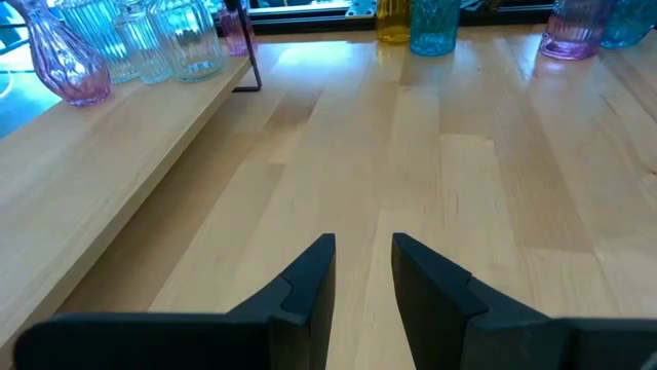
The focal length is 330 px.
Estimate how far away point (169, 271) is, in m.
0.239
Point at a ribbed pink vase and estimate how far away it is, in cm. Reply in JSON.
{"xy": [72, 70], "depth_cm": 32.6}
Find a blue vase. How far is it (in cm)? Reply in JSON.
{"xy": [434, 34], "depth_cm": 44.1}
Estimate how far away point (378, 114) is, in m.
0.361
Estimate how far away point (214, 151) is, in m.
0.346
